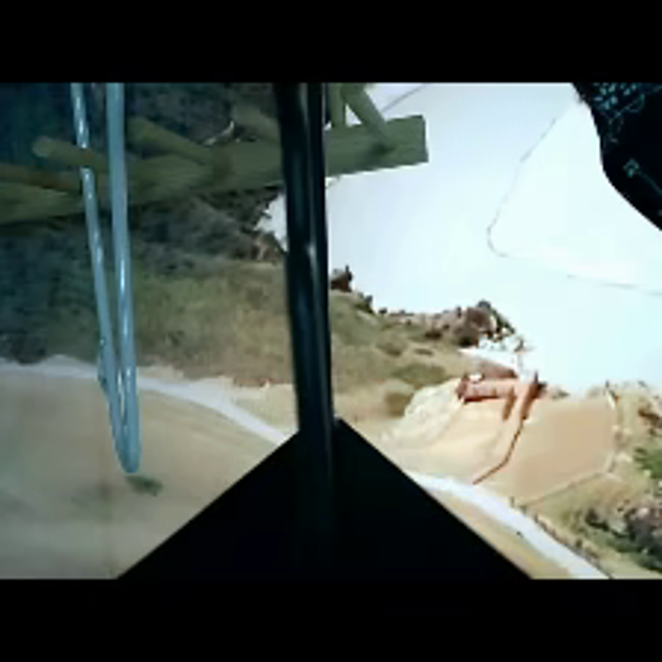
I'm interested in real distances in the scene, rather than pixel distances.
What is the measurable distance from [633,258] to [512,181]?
0.225 ft

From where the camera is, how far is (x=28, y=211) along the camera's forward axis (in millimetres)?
409

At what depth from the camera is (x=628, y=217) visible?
33.9 centimetres

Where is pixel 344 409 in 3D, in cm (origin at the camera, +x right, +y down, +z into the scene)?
(1.9, 3.6, 38.4)

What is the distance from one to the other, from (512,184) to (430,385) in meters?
0.110

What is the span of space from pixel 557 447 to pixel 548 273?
0.285 feet

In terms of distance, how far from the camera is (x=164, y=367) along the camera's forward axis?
0.410 m

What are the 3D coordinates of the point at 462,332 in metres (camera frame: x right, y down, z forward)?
(0.079, -0.005, 0.364)

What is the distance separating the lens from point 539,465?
356 millimetres

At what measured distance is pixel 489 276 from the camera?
35.9cm

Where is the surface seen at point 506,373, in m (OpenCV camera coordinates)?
(0.100, 0.016, 0.359)

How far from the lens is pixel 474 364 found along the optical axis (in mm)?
363

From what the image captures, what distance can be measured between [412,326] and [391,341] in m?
0.013

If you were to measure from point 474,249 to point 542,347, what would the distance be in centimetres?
6.0

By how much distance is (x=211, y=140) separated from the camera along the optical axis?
38.1 centimetres

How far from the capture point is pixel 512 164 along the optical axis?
1.161 feet

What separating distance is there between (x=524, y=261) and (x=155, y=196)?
198 mm

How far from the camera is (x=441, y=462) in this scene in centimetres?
37.0
